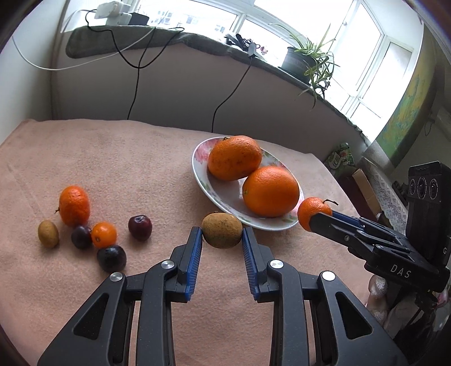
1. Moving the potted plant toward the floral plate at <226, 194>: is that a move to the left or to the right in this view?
Left
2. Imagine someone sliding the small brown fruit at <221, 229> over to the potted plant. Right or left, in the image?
Right
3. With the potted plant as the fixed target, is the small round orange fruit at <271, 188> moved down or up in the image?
Up
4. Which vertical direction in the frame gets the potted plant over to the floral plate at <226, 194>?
Down
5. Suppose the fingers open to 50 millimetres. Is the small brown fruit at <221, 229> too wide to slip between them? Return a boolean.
False
